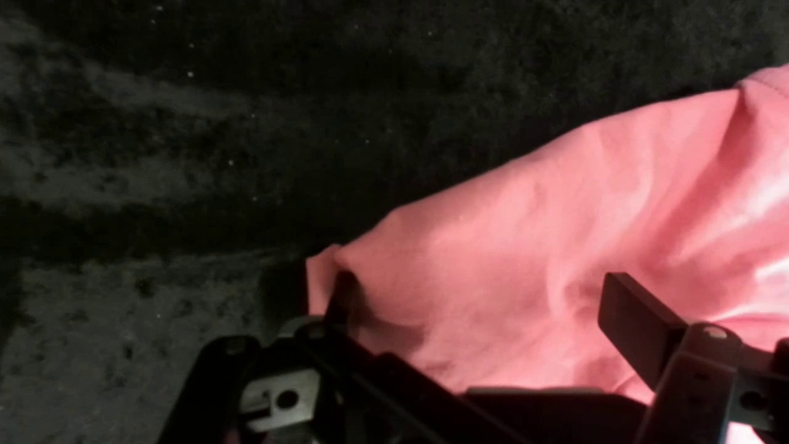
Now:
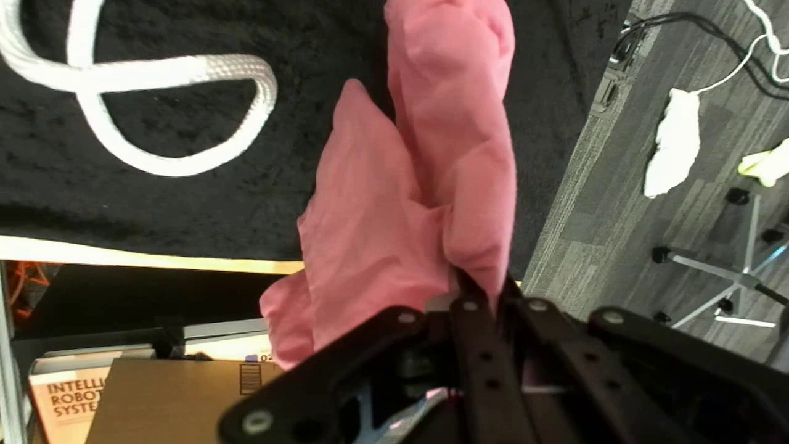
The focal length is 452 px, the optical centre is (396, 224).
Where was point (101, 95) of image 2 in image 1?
out of view
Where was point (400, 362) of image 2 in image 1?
on the gripper
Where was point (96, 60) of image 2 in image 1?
out of view
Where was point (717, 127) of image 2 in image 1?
out of view
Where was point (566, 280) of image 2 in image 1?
hidden
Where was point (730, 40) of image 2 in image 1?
out of view
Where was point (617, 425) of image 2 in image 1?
on the gripper
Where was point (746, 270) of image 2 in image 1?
out of view
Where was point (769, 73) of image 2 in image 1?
out of view
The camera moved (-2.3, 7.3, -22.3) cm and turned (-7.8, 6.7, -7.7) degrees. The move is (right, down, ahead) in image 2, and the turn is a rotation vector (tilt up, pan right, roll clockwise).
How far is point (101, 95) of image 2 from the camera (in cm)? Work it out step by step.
In image 1: out of view, so can't triangulate
Estimated depth ≈ 31.7 cm
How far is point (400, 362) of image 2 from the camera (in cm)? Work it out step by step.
In image 1: it moves with the camera, so can't triangulate
Estimated depth ≈ 11.6 cm
